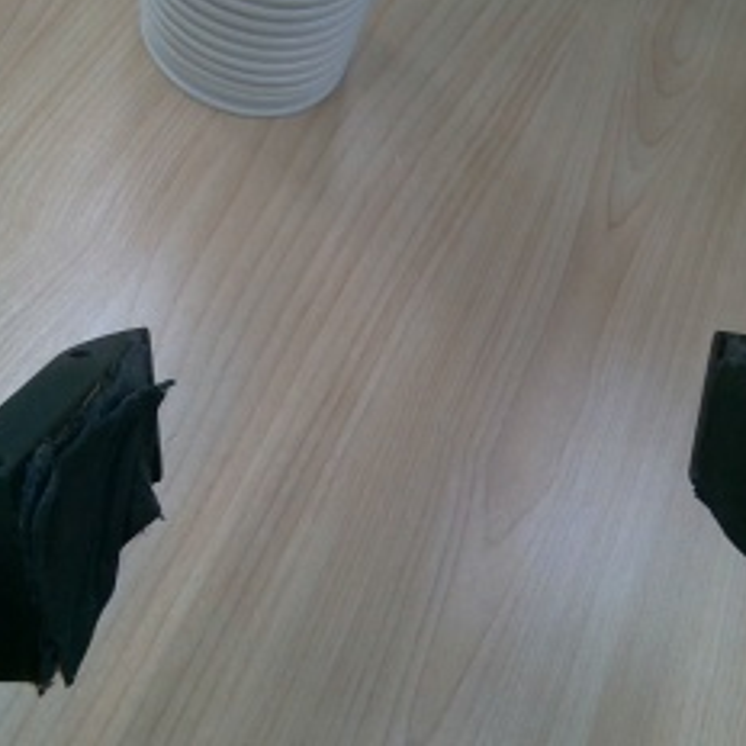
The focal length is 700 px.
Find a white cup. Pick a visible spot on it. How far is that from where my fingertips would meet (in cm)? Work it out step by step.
Where the fingertips would meet: at (416, 406), depth ≈ 11.4 cm
White cup: at (249, 33), depth ≈ 19.9 cm
Forward = object depth - fingertip depth = 19.9 - 11.4 = 8.5 cm
Right of the fingertips ≈ -4.0 cm
Down from the fingertips ≈ -10.1 cm
Distance = sqrt(forward^2 + right^2 + down^2) = sqrt(8.5^2 + (-4.0)^2 + (-10.1)^2) = 13.8 cm
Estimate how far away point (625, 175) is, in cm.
26.7
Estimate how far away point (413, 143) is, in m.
0.25
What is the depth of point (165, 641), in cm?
17.4
